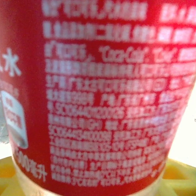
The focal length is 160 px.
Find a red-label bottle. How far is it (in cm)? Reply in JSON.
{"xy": [96, 98], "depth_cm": 4.0}
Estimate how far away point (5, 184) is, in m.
0.06
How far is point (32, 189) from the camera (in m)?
0.06
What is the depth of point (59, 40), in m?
0.04
